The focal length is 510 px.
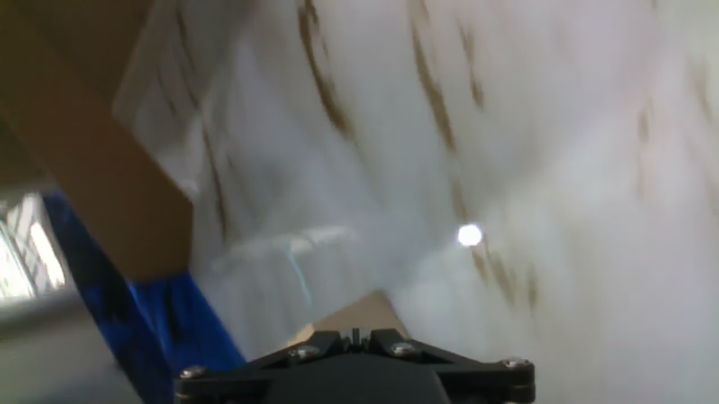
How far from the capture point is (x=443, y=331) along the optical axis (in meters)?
0.283

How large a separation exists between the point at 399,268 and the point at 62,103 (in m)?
0.244

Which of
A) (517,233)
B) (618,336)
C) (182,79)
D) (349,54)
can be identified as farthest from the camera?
(182,79)

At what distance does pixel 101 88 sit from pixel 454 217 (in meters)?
0.322

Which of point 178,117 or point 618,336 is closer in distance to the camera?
point 618,336

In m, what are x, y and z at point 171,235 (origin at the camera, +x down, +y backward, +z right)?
(0.031, -0.425, -0.160)

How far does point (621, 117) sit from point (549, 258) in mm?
70

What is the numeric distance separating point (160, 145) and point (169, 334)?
0.164 m

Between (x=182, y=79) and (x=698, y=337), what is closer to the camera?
(x=698, y=337)

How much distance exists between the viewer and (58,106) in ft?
1.090

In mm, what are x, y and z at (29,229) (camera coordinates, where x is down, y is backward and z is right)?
(43, -694, -454)

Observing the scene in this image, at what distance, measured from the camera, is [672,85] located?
199 mm

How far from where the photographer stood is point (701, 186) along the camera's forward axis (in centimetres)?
19.6

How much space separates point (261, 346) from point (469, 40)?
0.896 ft

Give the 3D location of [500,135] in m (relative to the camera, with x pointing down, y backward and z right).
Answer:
(-0.030, -0.246, 0.067)

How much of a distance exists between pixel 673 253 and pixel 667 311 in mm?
25

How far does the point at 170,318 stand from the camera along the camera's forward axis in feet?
1.375

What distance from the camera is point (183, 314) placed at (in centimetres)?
42.3

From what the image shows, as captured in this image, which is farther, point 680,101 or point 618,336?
point 618,336

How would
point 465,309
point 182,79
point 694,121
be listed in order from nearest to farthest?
1. point 694,121
2. point 465,309
3. point 182,79

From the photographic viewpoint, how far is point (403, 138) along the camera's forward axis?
0.930 ft

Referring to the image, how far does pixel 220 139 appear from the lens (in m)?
0.394

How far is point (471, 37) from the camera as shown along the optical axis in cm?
25.0
